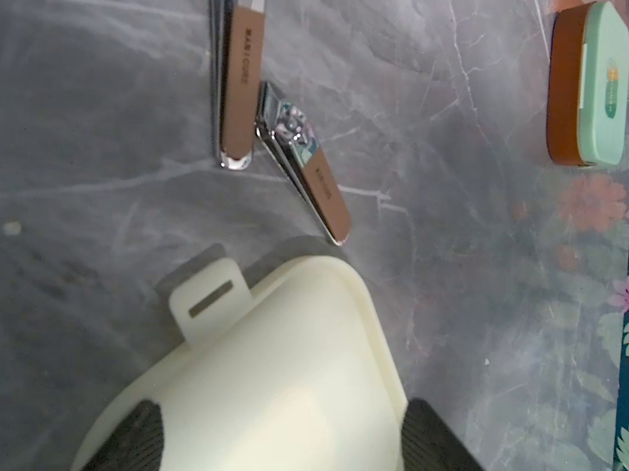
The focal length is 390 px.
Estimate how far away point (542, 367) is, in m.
0.308
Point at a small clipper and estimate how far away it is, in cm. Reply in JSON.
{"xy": [286, 132], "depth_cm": 12.1}
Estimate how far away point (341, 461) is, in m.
0.148
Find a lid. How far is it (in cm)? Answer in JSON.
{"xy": [604, 81], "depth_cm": 28.4}
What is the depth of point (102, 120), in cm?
9.0
